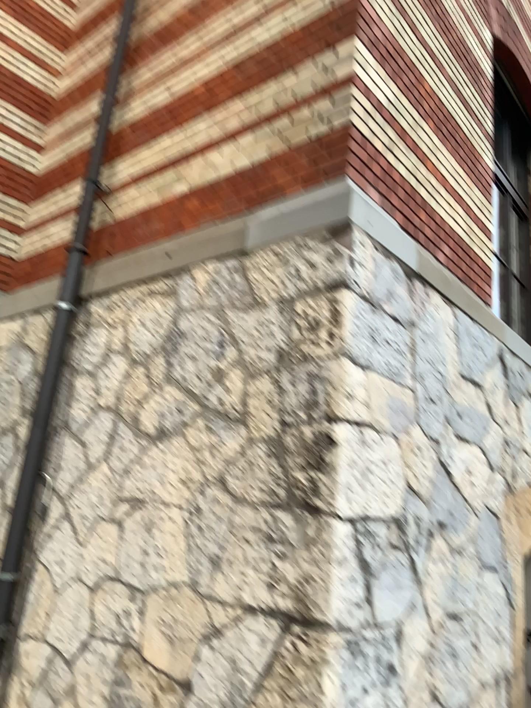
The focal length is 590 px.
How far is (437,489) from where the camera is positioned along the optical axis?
9.42ft

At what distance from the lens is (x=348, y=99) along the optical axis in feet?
9.57

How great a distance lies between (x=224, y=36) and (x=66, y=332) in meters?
2.12

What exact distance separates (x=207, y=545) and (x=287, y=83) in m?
2.42

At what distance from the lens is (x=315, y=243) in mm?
2652

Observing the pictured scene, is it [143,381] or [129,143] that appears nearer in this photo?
[143,381]

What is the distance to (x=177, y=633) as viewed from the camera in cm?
245

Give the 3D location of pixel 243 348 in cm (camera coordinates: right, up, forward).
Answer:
(-9, -1, 264)

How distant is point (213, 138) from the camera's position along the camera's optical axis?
345cm

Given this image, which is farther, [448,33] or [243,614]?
[448,33]

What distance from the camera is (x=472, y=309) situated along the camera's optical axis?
3432mm

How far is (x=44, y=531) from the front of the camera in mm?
3326

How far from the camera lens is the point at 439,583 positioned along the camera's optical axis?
277 centimetres

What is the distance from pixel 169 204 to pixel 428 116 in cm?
168

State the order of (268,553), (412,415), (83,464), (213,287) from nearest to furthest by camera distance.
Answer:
(268,553) < (412,415) < (213,287) < (83,464)

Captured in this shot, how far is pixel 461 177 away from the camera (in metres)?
3.94

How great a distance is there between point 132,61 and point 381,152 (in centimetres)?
235

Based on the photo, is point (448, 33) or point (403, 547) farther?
point (448, 33)

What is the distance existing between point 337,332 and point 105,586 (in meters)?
1.68

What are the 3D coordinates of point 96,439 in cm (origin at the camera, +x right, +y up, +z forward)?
(-92, -51, 323)

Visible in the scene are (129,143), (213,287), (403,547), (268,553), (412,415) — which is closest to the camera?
(268,553)

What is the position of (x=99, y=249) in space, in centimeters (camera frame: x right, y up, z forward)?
(-109, 65, 388)

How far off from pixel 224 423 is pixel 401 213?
1493 millimetres
